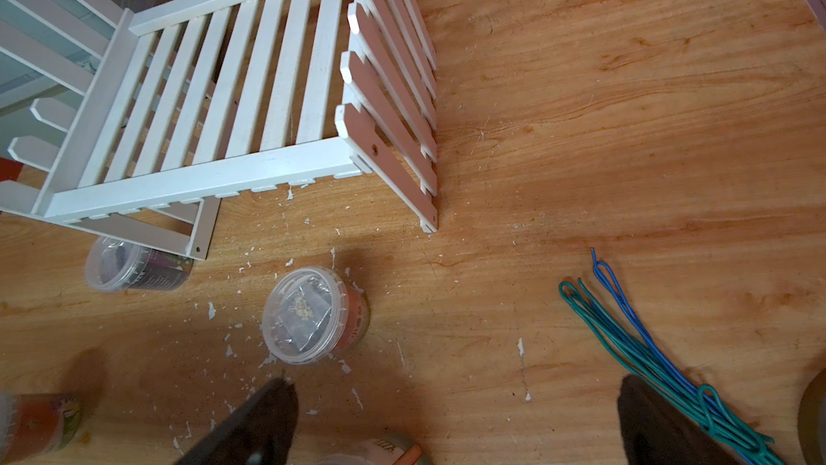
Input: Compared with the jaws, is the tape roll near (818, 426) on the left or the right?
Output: right
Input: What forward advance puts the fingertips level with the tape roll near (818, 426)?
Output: 62 millimeters
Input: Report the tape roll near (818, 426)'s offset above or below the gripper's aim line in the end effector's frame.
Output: 110 millimeters down
